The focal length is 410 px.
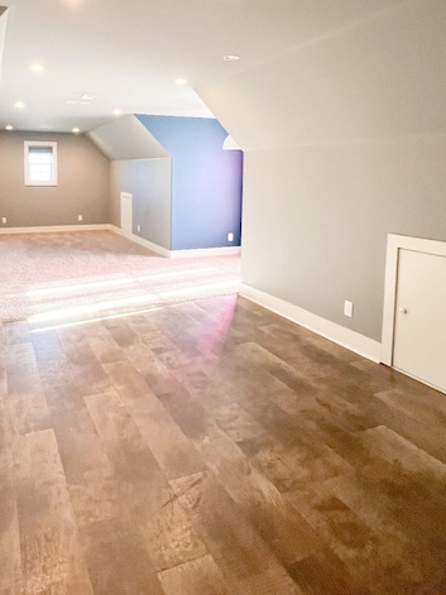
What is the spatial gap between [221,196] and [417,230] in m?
4.79

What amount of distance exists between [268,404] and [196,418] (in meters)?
0.51

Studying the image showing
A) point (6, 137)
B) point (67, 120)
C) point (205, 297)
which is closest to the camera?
point (205, 297)

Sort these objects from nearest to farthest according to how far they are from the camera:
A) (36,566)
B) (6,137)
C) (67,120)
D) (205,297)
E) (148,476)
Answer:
(36,566), (148,476), (205,297), (67,120), (6,137)

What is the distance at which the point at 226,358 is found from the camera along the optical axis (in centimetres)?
360

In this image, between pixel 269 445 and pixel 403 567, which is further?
pixel 269 445

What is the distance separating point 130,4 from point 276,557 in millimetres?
2827

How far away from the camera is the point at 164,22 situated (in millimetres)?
2379

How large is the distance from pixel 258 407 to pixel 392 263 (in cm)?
158

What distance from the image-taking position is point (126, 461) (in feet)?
7.66

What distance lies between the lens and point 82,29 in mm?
2478

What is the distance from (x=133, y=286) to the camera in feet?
18.4

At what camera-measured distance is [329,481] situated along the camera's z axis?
2.34 meters

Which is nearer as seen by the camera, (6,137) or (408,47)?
(408,47)

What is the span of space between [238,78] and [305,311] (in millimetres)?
2416

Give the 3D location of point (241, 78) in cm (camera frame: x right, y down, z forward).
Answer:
(19, -211, 363)

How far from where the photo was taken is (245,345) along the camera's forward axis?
3.88 meters

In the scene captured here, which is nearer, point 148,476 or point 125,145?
point 148,476

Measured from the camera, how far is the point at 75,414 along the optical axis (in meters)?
2.68

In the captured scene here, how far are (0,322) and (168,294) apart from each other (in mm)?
2009

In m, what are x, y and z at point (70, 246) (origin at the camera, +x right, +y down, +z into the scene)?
(-3.11, -1.06, 7.89)

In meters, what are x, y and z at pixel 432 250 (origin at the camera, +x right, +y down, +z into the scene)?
(1.48, -0.39, 3.16)

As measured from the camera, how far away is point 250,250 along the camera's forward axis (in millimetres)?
5201
